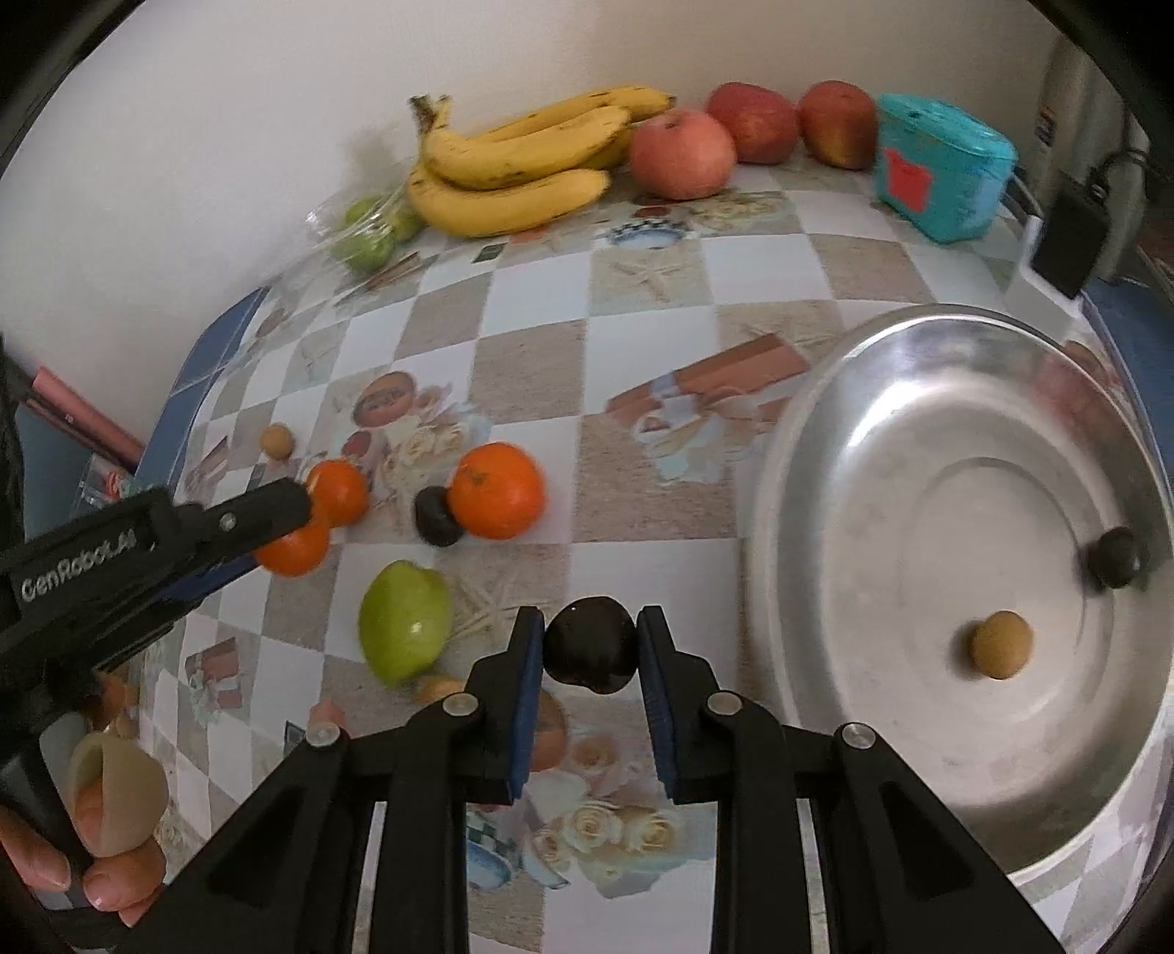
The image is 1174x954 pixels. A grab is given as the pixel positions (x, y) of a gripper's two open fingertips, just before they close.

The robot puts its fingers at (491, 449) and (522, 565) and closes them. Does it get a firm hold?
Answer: Yes

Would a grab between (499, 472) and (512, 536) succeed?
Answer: No

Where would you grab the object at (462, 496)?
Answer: [[461, 557], [555, 448]]

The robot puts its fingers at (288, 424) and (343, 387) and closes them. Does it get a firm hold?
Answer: No

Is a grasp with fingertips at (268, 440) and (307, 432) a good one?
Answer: Yes

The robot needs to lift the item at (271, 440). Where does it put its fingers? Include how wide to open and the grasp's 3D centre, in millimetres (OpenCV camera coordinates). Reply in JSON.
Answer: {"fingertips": [[267, 473], [299, 418]], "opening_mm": 46, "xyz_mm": [-215, -42, 267]}

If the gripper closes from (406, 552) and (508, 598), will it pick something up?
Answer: No

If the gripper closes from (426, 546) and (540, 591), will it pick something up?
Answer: No

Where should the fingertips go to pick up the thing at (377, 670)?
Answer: [[368, 575], [496, 675]]

